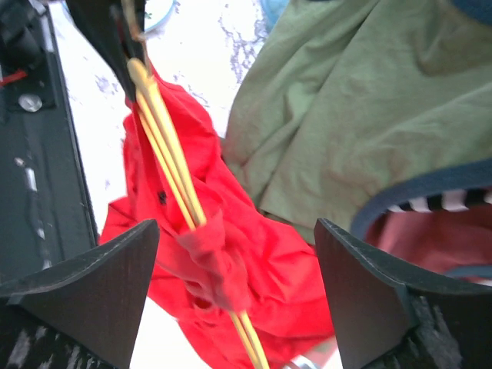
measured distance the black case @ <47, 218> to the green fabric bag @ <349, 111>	445 mm
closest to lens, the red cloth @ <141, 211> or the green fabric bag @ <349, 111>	The green fabric bag
